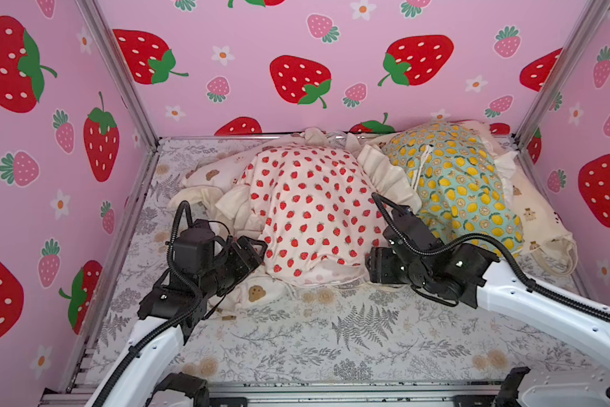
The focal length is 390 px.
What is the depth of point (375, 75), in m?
1.123
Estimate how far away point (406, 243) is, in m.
0.600
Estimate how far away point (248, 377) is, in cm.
81.0
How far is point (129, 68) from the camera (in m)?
1.073
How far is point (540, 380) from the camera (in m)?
0.621
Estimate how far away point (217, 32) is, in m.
1.012
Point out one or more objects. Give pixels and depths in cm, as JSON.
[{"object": "cream animal print pillow", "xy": [545, 235], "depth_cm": 93.3}]
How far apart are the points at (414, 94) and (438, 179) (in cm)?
40.8
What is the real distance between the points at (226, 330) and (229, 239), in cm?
30.5
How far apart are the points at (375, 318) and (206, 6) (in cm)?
84.8
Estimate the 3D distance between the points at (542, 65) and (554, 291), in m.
0.809
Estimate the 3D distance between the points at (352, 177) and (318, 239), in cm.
17.9
